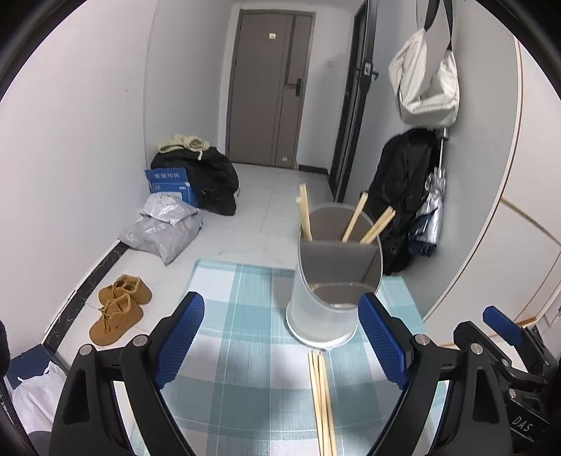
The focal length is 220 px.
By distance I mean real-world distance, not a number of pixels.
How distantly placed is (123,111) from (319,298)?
1194mm

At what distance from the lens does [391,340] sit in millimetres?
71

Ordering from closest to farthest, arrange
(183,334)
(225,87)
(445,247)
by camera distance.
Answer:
(183,334) → (445,247) → (225,87)

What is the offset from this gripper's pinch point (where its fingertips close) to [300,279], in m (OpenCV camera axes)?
(0.023, 0.011, 0.113)

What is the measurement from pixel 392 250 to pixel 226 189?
1.070 metres

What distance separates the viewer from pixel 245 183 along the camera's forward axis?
1921mm

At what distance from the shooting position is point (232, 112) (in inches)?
84.49

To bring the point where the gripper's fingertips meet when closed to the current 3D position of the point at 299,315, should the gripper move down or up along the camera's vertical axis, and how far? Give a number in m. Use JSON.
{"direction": "down", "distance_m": 0.065}

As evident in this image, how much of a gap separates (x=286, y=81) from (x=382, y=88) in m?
1.550

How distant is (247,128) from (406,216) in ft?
7.423

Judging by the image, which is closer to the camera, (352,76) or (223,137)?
(352,76)

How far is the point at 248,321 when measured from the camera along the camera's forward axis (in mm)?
314

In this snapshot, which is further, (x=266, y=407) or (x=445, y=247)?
(x=445, y=247)

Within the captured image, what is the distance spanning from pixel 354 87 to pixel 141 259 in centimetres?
214.5

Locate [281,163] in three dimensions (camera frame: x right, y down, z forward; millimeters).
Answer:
(17, -895, 2475)

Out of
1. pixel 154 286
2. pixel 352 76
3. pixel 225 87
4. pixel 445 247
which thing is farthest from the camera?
pixel 225 87

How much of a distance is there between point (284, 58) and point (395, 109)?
1.814 meters

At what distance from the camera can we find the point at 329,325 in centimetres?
24.8

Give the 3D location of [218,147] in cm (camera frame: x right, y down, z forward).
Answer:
(-72.9, -108.9, 234.1)

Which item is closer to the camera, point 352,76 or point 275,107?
point 352,76

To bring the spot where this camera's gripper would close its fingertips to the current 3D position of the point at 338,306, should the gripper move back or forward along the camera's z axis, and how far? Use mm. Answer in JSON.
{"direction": "forward", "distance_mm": 107}

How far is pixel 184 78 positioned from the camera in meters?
1.179

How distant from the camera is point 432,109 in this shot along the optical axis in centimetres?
32.6

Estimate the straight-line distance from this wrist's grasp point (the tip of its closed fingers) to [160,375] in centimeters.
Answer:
8.6

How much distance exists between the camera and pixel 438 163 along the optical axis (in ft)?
1.384

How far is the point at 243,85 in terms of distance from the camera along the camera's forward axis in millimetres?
1949

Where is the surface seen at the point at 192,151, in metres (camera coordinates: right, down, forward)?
(-0.523, -0.525, 1.141)
